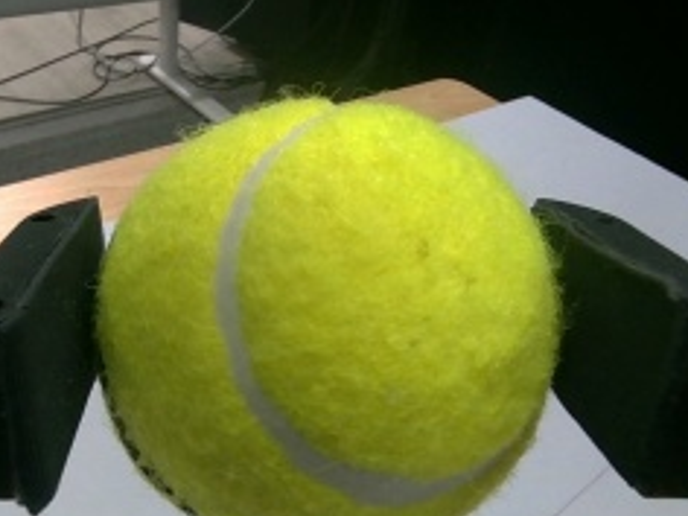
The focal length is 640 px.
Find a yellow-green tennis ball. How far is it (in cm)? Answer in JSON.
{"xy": [327, 290], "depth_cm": 6.1}
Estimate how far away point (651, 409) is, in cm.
7.9
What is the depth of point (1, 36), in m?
2.191
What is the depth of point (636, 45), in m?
1.146
